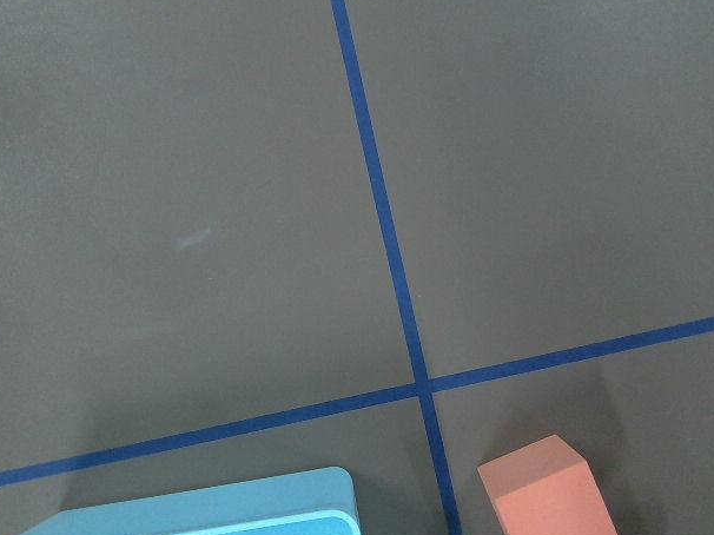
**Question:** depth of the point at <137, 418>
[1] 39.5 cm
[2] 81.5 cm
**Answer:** [1] 39.5 cm

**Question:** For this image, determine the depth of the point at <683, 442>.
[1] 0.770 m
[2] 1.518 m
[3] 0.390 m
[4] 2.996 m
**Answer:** [3] 0.390 m

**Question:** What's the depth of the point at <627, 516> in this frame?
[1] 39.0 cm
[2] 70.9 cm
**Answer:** [1] 39.0 cm

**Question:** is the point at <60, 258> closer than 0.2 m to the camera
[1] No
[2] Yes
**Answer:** [1] No

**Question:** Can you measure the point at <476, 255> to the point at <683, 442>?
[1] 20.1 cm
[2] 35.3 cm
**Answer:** [1] 20.1 cm

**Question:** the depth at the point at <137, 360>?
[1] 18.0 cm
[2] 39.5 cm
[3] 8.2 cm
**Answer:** [2] 39.5 cm

